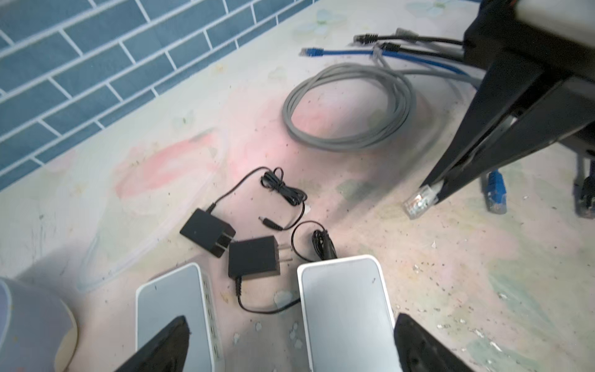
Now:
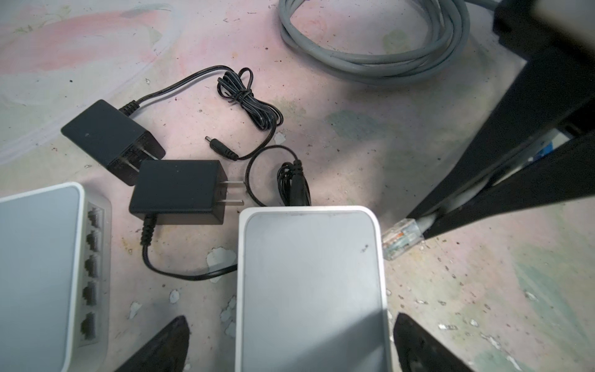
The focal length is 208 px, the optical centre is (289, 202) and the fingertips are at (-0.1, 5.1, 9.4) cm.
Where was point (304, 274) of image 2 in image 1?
[338, 301]
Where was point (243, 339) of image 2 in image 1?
[311, 349]
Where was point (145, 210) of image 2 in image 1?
[237, 274]
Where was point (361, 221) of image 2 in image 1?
[369, 264]
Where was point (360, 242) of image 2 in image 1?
[370, 277]
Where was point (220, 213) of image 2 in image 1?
[278, 268]
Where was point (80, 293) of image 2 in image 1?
[210, 329]
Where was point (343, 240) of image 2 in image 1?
[357, 277]
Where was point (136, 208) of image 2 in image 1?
[232, 274]
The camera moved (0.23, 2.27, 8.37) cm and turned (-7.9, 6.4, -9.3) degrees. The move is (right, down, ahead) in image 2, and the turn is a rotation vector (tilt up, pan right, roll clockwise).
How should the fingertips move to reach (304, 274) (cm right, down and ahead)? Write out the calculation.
Same point in image 1: (338, 301)
Lens distortion: small
With the camera's turn undone = (338, 301) rotated by (7.9, -6.4, 9.3) degrees = (299, 271)
Shift in x = 299 - 304 = -5 px, too small to triangulate
Depth by eye ~ 9.8 cm
Right of the camera ~ 0.7 cm
Down from the camera ~ 3.1 cm
From the fingertips = (right, down, depth) - fingertips = (0.7, 3.1, 9.8) - (-0.1, 5.1, 9.4) = (0.8, -2.0, 0.4) cm
Between the fingers? maybe
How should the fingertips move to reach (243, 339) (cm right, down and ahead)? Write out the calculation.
Same point in image 1: (311, 349)
Lens distortion: small, but non-square pixels can throw off triangulation
Depth by eye ~ 9.3 cm
Right of the camera ~ -2.0 cm
Down from the camera ~ 5.7 cm
From the fingertips = (right, down, depth) - fingertips = (-2.0, 5.7, 9.3) - (-0.1, 5.1, 9.4) = (-1.9, 0.6, -0.1) cm
Between the fingers? yes
